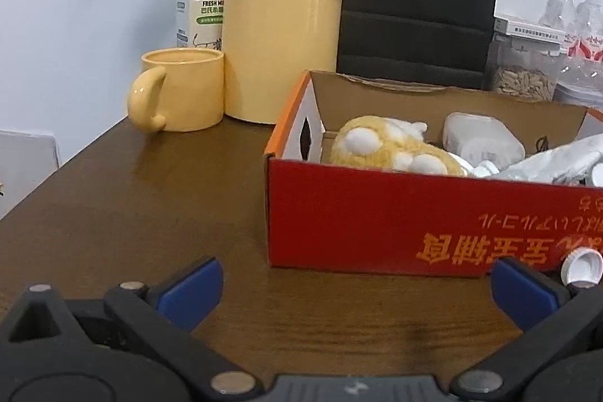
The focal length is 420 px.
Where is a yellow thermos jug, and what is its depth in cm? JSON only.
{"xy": [285, 4], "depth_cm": 42.0}
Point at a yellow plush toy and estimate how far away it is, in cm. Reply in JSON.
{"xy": [389, 146], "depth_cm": 29.4}
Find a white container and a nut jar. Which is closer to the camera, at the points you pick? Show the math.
White container: at (480, 134), depth ≈ 37.9 cm
Nut jar: at (525, 61), depth ≈ 57.7 cm
Comparison: 37.9 < 57.7
Answer: white container
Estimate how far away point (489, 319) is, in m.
0.21
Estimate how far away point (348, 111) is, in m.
0.43
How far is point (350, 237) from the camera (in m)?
0.23
